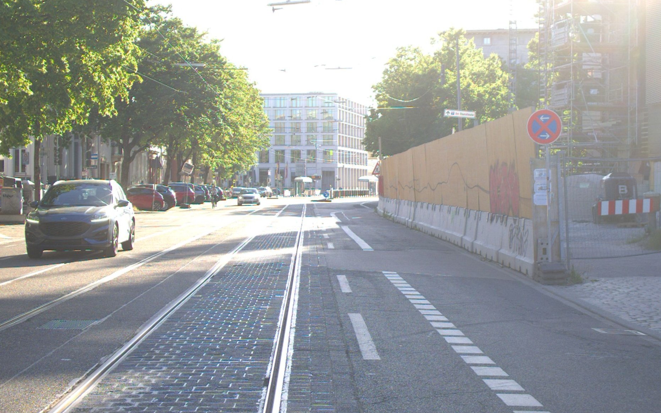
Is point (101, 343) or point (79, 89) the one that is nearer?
point (101, 343)

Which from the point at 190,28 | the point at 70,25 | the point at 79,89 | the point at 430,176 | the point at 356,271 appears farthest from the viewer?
the point at 190,28

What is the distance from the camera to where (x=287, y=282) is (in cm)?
1915

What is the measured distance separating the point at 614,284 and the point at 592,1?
41.9m

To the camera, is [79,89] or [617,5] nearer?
[79,89]

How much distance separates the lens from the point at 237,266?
2278cm

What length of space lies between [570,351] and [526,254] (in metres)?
11.7

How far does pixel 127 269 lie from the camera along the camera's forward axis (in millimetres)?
21527

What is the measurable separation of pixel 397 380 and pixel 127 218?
17.2m

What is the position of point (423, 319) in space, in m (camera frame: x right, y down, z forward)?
(1.09, 1.31, 14.25)

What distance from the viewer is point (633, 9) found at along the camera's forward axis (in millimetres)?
61041

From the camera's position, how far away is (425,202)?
149 ft

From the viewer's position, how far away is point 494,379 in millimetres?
9780

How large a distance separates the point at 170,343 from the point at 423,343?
244 centimetres

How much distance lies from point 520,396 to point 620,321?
7.03m

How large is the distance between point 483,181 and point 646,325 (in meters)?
15.4

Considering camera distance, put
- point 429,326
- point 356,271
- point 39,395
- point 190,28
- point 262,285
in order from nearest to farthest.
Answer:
point 39,395 < point 429,326 < point 262,285 < point 356,271 < point 190,28

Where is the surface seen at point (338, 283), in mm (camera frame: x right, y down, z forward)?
(126, 1199, 18956)

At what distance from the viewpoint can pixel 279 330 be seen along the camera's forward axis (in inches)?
493

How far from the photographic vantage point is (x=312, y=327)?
1302 cm

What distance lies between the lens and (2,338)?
1166 centimetres

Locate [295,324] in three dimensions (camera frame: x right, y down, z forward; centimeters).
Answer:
(-38, 128, 1330)

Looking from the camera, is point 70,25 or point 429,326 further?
point 70,25
